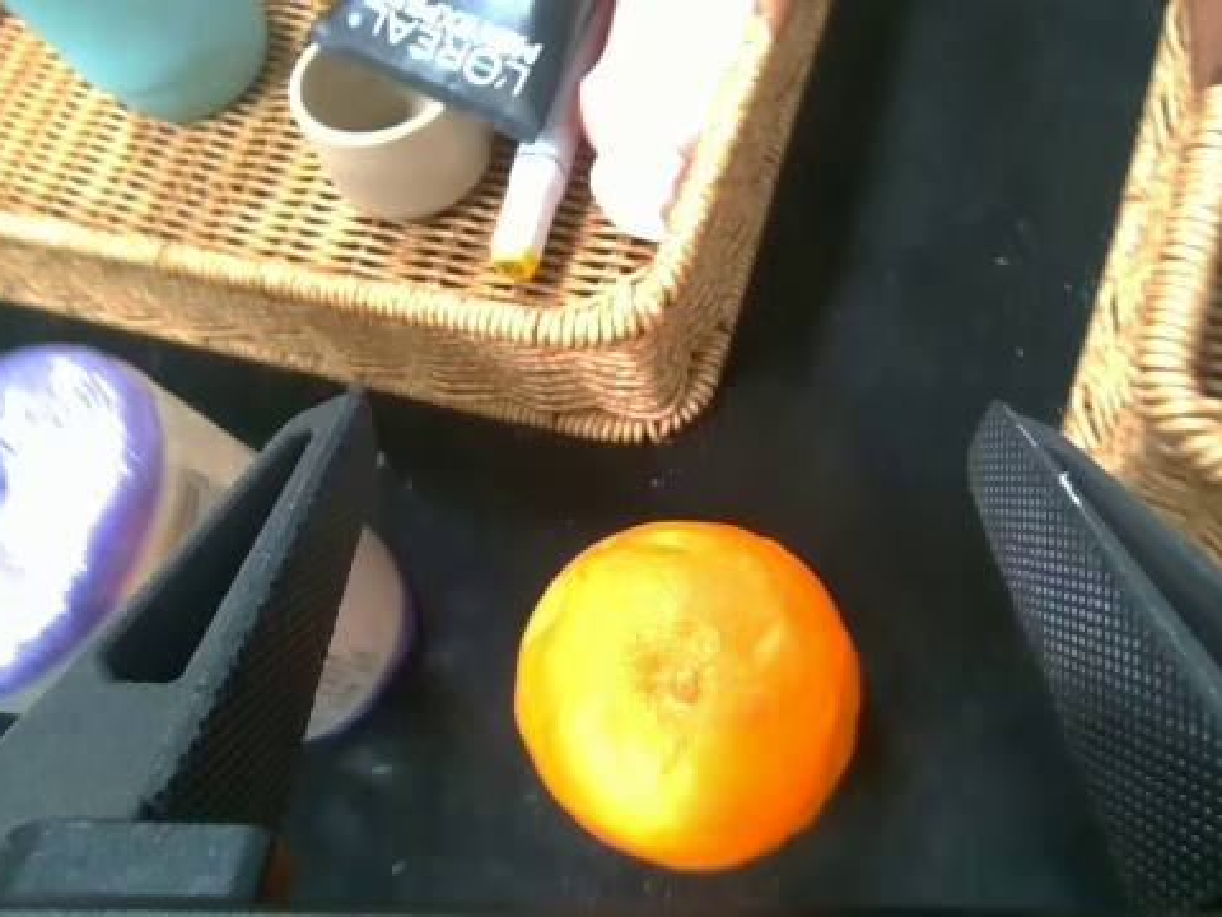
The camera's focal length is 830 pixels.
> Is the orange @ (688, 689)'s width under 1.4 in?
Nope.
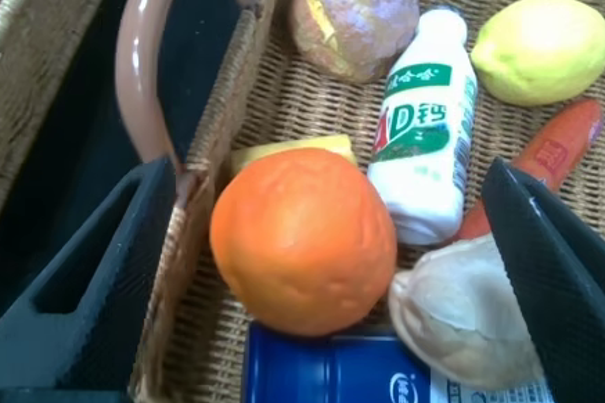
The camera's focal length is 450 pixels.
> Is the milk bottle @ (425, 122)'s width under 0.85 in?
Nope.
